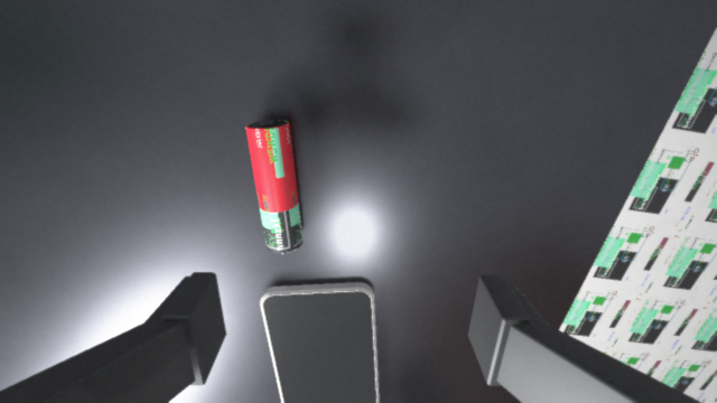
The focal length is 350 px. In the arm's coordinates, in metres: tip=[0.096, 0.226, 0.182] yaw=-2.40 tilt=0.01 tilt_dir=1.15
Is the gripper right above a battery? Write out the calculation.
Battery: at (276, 184)
Spot straight below the gripper: (352, 167)
Error right in the image ≈ -0.038 m
Error up in the image ≈ -0.002 m
Image right, in the arm's axes = (cos(yaw), sin(yaw)) = (cos(-2.40), sin(-2.40)) = (-0.737, -0.675)
Image up, in the arm's axes = (-sin(yaw), cos(yaw)) = (0.675, -0.737)
Move = error right × image right + error up × image up = -0.038 × (-0.737, -0.675) + (-0.002) × (0.675, -0.737) = (0.027, 0.027) m
New position = tip + move = (0.096, 0.226) + (0.027, 0.027) = (0.123, 0.253) m
Distance to move = √(0.027² + 0.027²) = 0.038 m
Lined up (within 0.02 m)? 0.038 ≥ 0.02, so no
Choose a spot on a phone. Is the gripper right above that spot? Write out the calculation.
Phone: at (323, 341)
Spot straight below the gripper: (352, 167)
Error right in the image ≈ -0.019 m
Error up in the image ≈ -0.123 m
Image right, in the arm's axes = (cos(yaw), sin(yaw)) = (cos(-2.40), sin(-2.40)) = (-0.737, -0.675)
Image up, in the arm's axes = (-sin(yaw), cos(yaw)) = (0.675, -0.737)
Move = error right × image right + error up × image up = -0.019 × (-0.737, -0.675) + (-0.123) × (0.675, -0.737) = (-0.069, 0.103) m
New position = tip + move = (0.096, 0.226) + (-0.069, 0.103) = (0.027, 0.329) m
Distance to move = √((-0.069)² + 0.103²) = 0.124 m
Lined up (within 0.02 m)? 0.124 ≥ 0.02, so no
